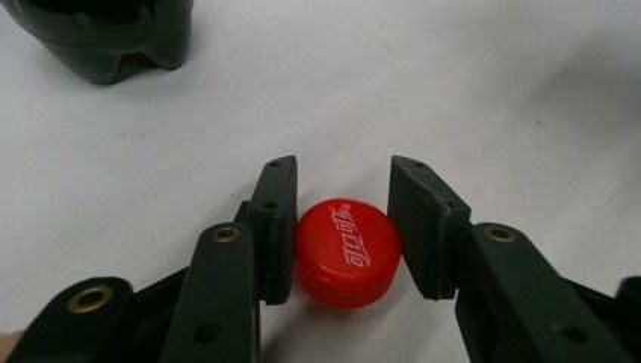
[request] What depth does the camera see pixel (76, 279) at? [cm] Leave out the unit.
[reply] 9.5
[request] What depth does the camera see pixel (384, 173) at? [cm] Leave out the unit.
[reply] 12.8
[request] What depth does the camera see pixel (434, 40) at? [cm] Leave out the unit.
[reply] 17.0
[request] What depth does the camera see pixel (387, 262) at? [cm] Leave out the unit.
[reply] 8.2
[request] What depth does the camera see pixel (271, 321) at? [cm] Leave out the unit.
[reply] 9.8
[request] What depth does the camera see pixel (138, 226) at? [cm] Leave out the unit.
[reply] 10.4
[request] camera to pixel (492, 260) distance pls
[cm] Leave out the unit.
[reply] 6.3
[request] In the actual world, pixel (271, 321) is how far from pixel (384, 173)? [cm] Leave out the unit.
[reply] 6.7
